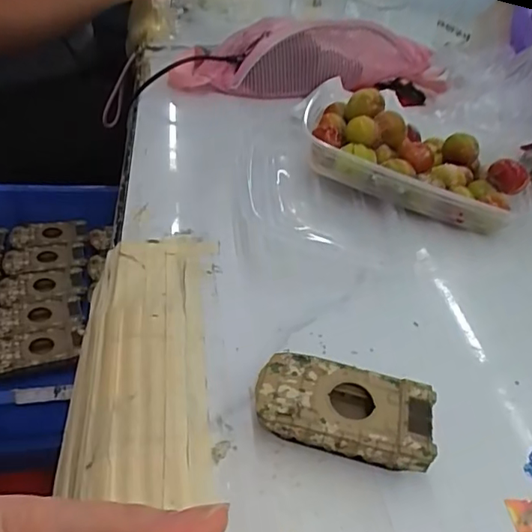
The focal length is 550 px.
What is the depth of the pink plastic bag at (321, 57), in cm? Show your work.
Endpoints: (167, 81), (445, 81)
Physical size ≈ 34.1 cm
Size in the image = 445 - 167 = 278 px
Depth = focal length × physical size / size in the image = 550 × 34.1 / 278 = 67.5 cm
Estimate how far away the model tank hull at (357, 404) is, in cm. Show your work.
Endpoints: (255, 388), (432, 433)
Physical size ≈ 10.3 cm
Size in the image = √((432 - 255)² + (433 - 388)²) = 183 px
Depth = focal length × physical size / size in the image = 550 × 10.3 / 183 = 31.0 cm
